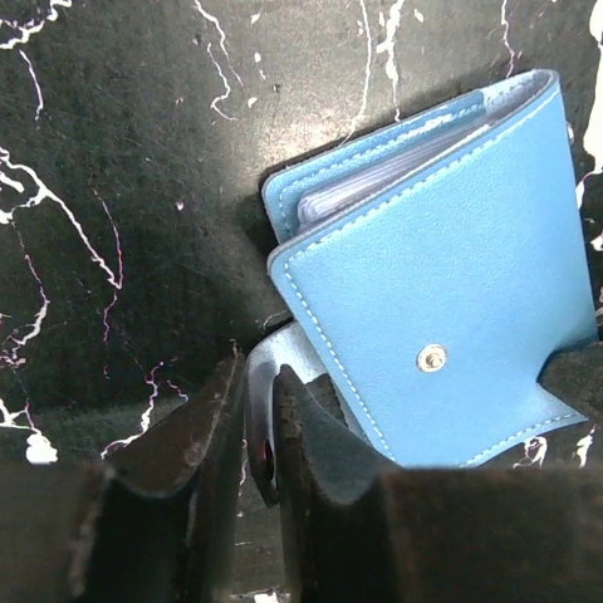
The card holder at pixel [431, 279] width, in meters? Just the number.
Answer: 0.076
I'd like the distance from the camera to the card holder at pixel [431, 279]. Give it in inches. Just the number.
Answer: 5.2
